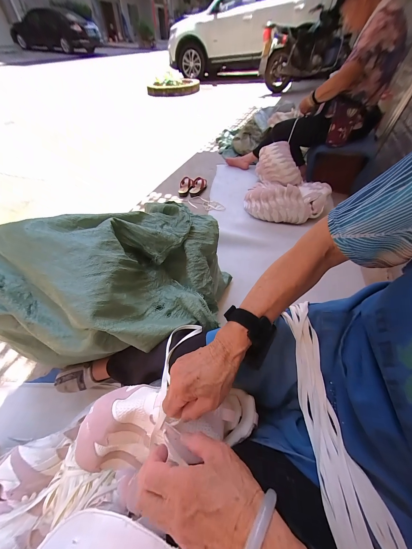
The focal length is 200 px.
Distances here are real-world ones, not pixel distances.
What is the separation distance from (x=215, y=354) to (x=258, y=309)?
0.08 m

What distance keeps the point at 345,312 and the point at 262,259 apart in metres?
0.70

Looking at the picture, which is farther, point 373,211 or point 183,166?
point 183,166

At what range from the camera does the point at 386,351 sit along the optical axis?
23.9cm

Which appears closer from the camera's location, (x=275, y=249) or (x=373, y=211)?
(x=373, y=211)

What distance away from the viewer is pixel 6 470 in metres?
0.42

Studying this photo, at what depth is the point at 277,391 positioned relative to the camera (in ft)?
1.08

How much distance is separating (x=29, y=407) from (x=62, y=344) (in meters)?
0.44

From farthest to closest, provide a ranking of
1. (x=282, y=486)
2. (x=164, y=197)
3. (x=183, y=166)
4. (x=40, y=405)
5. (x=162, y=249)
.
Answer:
(x=183, y=166)
(x=164, y=197)
(x=40, y=405)
(x=162, y=249)
(x=282, y=486)

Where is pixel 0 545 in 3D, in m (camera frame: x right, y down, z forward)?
(-0.377, 0.497, 0.371)

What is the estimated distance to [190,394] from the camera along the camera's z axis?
9.43 inches

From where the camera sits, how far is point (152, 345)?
426 millimetres

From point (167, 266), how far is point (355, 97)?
1446 mm

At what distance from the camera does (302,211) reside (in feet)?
3.73

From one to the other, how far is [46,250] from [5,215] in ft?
5.40

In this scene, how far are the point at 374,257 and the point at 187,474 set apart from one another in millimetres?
317

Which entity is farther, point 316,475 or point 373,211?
point 316,475

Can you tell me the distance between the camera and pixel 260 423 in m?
0.34

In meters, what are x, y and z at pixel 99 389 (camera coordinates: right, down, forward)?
(-0.342, 0.371, 0.652)

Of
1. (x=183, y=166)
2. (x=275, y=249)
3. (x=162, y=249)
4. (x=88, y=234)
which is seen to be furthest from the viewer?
(x=183, y=166)

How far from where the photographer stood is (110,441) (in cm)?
26.3

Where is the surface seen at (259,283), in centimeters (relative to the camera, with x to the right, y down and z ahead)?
(7.5, 1.3, 28.8)

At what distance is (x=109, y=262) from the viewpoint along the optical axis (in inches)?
16.95
